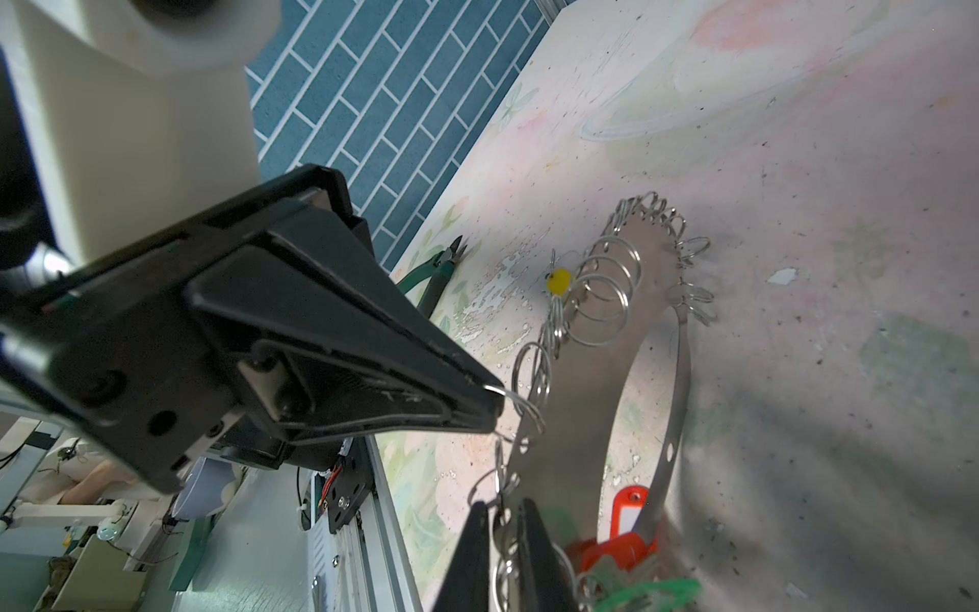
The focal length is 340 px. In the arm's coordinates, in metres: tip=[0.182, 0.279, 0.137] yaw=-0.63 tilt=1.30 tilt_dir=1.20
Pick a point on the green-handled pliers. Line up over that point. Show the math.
Green-handled pliers: pixel (436, 269)
Where the gripper would land: (577, 543)
Offset right in the picture ≈ -0.196 m
Offset up in the picture ≈ 0.336 m
Picture right, in the arm's axes = (cos(yaw), sin(yaw)) = (cos(-0.63), sin(-0.63)) = (0.808, -0.589)
Picture up, in the arm's axes = (-sin(yaw), cos(yaw)) = (0.589, 0.808)
Move = offset right × picture right + offset up × picture up = -0.196 × (0.808, -0.589) + 0.336 × (0.589, 0.808) = (0.040, 0.387) m
New position = tip + move = (0.182, 0.279) + (0.040, 0.387) = (0.222, 0.666) m
Distance to move = √(0.040² + 0.387²) = 0.389 m
Lined up to begin with (within 0.02 m)? 0.389 ≥ 0.02, so no
